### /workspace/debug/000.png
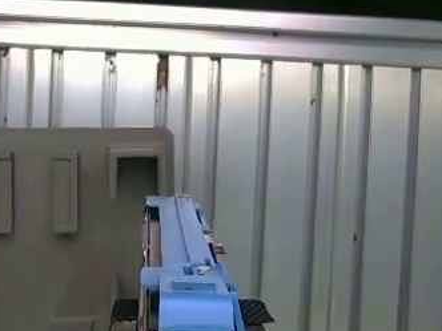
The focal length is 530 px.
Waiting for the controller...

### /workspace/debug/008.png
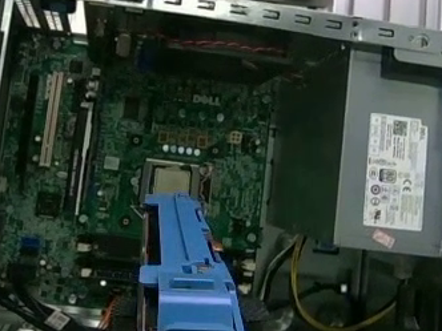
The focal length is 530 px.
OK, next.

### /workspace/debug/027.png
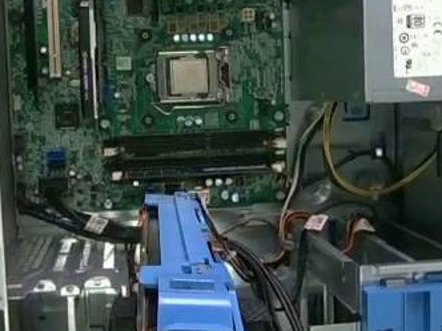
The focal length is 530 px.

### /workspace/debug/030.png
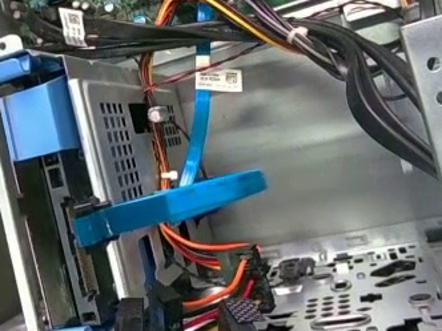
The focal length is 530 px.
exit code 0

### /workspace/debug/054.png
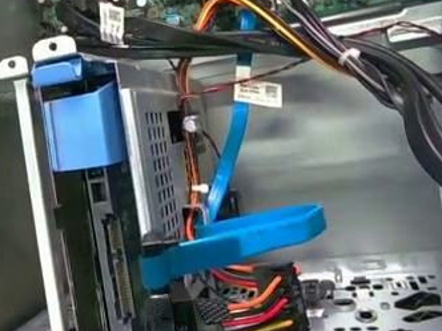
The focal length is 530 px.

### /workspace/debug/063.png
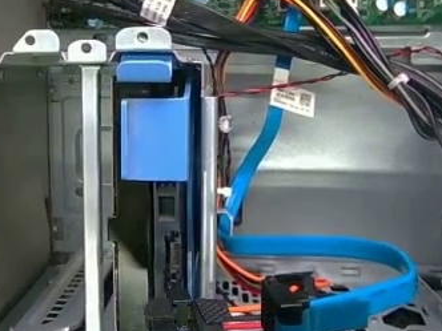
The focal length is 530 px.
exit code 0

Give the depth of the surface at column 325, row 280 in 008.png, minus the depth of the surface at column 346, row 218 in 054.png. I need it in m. 0.206 meters
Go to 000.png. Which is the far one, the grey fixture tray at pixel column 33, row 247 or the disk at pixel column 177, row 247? the grey fixture tray
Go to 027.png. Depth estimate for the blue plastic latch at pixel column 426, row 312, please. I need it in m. 0.367 meters
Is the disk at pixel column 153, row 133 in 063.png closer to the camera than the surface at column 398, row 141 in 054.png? yep
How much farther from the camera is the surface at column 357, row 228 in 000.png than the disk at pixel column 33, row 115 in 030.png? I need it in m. 0.244 meters
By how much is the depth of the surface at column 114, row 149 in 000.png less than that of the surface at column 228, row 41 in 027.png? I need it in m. 0.110 meters
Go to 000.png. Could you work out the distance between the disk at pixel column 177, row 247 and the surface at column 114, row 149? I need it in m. 0.197 meters
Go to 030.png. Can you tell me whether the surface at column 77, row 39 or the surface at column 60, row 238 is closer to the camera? the surface at column 60, row 238
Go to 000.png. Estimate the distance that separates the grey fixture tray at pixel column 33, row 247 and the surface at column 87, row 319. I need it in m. 0.067 meters
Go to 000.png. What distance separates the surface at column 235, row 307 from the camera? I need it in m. 0.132 meters
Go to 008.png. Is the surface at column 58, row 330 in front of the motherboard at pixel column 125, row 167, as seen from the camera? yep
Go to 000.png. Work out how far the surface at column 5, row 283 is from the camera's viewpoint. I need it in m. 0.380 meters
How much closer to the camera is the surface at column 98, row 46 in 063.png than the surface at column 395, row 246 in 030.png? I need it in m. 0.158 meters
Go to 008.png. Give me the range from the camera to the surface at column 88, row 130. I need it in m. 0.407 meters
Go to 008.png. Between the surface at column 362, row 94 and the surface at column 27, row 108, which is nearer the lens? the surface at column 362, row 94
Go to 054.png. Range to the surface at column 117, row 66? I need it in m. 0.192 meters
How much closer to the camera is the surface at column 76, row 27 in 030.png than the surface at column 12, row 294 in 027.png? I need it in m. 0.069 meters
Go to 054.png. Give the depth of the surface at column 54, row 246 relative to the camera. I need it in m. 0.195 meters
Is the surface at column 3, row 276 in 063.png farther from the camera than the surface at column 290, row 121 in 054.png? nope
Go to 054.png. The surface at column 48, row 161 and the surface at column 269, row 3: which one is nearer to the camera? the surface at column 48, row 161
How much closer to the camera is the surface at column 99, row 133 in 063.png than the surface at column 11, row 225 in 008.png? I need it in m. 0.289 meters
